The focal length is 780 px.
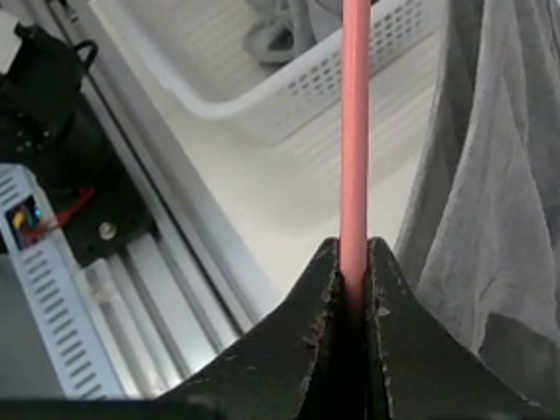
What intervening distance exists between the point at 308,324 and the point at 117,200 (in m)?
0.579

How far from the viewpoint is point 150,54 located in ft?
1.997

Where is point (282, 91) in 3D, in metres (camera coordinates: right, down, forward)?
(0.003, -0.089, 0.578)

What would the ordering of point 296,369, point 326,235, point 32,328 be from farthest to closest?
1. point 32,328
2. point 326,235
3. point 296,369

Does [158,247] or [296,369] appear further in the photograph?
[158,247]

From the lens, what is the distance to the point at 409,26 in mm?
619

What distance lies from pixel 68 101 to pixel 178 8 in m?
0.190

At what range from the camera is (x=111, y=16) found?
2.142ft

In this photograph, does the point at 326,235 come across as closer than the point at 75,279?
Yes

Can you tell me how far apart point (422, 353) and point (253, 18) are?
66.4 centimetres

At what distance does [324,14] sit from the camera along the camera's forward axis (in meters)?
0.626

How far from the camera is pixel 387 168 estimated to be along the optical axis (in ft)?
2.016

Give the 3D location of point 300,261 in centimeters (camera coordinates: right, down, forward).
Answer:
(1.7, 3.8, 59.7)

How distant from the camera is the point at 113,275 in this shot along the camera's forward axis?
0.642 m

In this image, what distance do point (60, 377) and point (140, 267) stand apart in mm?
100

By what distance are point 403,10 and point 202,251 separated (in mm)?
248

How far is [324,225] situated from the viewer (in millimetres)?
608

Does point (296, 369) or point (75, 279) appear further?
point (75, 279)

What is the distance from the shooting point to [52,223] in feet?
2.253

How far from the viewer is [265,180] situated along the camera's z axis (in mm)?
648

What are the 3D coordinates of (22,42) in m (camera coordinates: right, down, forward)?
(-0.187, -0.124, 0.582)

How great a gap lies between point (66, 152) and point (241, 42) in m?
0.185

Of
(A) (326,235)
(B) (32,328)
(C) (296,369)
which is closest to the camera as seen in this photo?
(C) (296,369)
